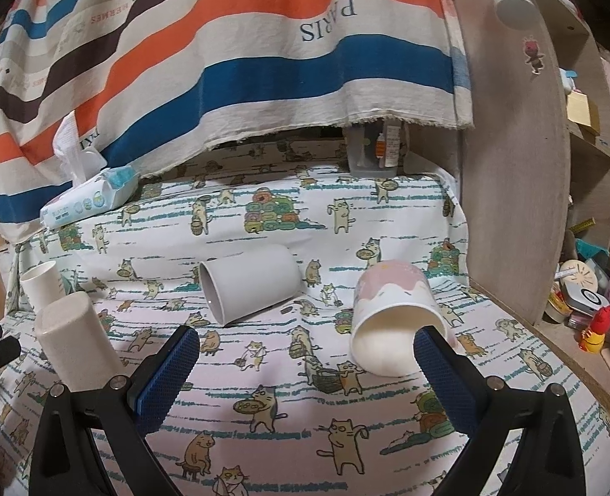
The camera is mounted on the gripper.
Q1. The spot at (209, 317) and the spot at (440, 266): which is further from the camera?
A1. The spot at (440, 266) is further away.

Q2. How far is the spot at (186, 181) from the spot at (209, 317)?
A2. I get 259 mm.

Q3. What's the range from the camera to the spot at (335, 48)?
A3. The depth is 268 mm.

